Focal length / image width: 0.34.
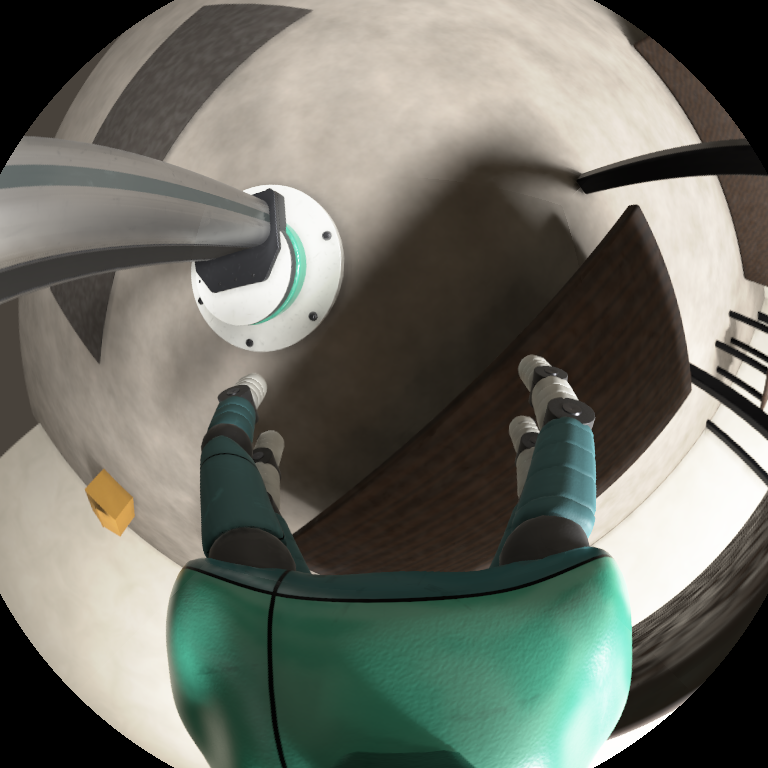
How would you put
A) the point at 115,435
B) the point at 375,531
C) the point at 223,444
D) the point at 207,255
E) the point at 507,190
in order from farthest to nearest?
the point at 115,435 > the point at 375,531 > the point at 507,190 > the point at 207,255 > the point at 223,444

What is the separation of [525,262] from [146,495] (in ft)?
7.855

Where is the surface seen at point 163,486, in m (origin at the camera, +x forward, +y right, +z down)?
(1.097, -1.311, 0.609)

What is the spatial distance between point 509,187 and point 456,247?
25.8 cm

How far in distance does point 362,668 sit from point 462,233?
0.761 m

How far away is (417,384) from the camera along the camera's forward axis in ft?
2.602

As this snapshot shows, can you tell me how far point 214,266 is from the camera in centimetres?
49.9

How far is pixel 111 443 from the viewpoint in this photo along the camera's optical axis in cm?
99.7

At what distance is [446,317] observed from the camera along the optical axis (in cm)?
70.6

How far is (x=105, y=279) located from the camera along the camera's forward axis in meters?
0.596

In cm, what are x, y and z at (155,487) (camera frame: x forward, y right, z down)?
(111.5, -142.3, 64.5)

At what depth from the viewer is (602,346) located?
1.507 ft

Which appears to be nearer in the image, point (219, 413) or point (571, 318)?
point (219, 413)

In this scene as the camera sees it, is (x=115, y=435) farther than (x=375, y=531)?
Yes

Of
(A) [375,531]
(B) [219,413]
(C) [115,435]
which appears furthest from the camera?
(C) [115,435]

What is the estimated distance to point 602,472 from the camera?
24.85 inches

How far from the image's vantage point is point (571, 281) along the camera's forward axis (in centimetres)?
42.5

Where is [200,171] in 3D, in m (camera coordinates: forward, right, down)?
(0.494, -0.582, -0.674)

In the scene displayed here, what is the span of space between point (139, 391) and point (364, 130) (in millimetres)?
1322

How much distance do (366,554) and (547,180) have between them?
1.340 meters

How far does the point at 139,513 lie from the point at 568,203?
316.9cm

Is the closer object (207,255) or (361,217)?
(207,255)

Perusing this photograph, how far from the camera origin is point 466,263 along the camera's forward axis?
640mm
